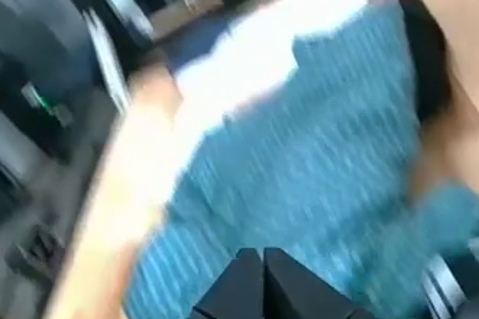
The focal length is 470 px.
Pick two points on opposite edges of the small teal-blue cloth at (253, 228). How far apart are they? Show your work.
Actual span: about 20.2 cm
Endpoints: (130, 287), (417, 152)
Span in pixels = sqrt((417 - 130)^2 + (287 - 152)^2) = 317 px
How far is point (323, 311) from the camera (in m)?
0.073
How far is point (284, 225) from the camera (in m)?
0.253
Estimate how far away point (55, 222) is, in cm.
51.7
